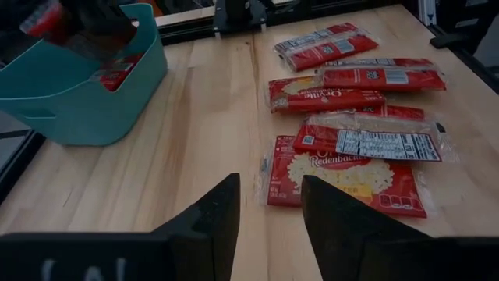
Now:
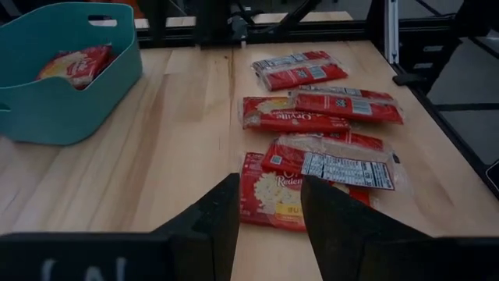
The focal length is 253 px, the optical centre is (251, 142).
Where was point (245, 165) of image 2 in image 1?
[276, 149]
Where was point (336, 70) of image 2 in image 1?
[365, 41]
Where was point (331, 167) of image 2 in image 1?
[368, 142]
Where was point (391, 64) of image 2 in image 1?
[428, 26]
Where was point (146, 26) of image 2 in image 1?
[167, 22]
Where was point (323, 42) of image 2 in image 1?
[348, 13]
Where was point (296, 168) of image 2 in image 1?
[330, 147]
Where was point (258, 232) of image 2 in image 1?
[296, 215]
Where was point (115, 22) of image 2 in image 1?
[137, 22]
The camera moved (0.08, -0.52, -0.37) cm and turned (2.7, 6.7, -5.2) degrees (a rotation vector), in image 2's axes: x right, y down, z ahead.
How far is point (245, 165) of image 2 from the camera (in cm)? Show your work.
Same point in image 1: (276, 149)
Lens distortion: small
Corrected for the turn = (276, 149) rotated by (-2.7, -6.7, 5.2) degrees = (245, 162)
Disparity in y = 162 - 165 = -3 px, too small to triangulate
Depth by eye ≈ 32.9 cm
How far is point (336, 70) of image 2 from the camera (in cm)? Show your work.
Same point in image 1: (365, 41)
Lens distortion: small
Corrected for the turn = (365, 41) rotated by (-2.7, -6.7, 5.2) degrees = (337, 67)
Disparity in y = 67 - 70 = -3 px, too small to triangulate
Depth by eye ≈ 50.0 cm
